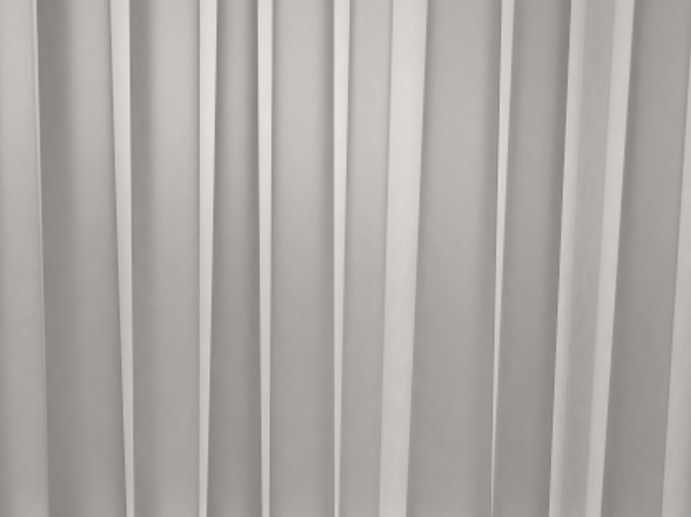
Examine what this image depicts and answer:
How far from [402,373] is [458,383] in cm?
6

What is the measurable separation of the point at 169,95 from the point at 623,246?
0.87 feet

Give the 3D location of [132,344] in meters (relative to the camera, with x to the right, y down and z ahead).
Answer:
(-0.12, 0.05, 0.84)

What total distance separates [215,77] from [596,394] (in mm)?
294

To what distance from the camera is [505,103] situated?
32.4 inches

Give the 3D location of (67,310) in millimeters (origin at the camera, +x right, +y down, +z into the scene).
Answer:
(-156, 28, 806)

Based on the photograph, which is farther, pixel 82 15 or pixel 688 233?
pixel 688 233

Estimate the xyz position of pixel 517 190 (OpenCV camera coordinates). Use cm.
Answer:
(9, -4, 80)

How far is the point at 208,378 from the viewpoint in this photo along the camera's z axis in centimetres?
87

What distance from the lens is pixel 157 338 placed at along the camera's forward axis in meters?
0.82

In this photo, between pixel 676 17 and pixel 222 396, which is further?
pixel 222 396

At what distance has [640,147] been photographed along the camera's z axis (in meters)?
0.79

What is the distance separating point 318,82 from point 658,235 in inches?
8.1

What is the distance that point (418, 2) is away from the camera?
0.81 m

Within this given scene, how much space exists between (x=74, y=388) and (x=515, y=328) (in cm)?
25

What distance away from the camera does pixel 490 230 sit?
31.7 inches

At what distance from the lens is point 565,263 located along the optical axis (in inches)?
33.6

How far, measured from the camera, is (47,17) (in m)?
0.76

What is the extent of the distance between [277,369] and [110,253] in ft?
0.38

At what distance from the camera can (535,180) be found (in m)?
0.80
